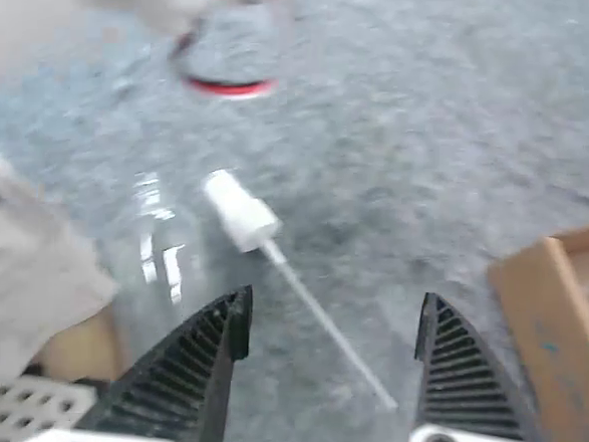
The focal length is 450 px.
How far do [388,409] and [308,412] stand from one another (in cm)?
3.9

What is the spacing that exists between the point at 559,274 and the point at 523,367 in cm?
6.3

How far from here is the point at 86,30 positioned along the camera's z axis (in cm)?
28.6

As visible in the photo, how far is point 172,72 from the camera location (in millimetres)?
280

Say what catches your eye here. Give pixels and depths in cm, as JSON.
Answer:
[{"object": "box", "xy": [561, 320], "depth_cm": 20.0}]

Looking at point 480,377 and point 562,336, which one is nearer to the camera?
point 480,377

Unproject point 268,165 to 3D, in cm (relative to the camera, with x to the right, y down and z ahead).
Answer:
(-1.5, -3.2, 26.3)

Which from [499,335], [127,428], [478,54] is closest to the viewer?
[127,428]

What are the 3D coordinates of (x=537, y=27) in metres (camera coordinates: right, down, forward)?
(0.184, -0.146, 0.339)

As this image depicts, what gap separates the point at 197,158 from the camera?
25.9 cm

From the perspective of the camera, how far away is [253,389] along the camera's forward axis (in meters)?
0.214

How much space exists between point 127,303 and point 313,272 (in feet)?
0.307

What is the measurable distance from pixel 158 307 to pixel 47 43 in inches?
7.10

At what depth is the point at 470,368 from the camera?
98 millimetres

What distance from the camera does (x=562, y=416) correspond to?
209 millimetres

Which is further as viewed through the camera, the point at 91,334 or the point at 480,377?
the point at 91,334

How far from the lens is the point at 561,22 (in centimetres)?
34.6

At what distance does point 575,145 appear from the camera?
29.8 cm
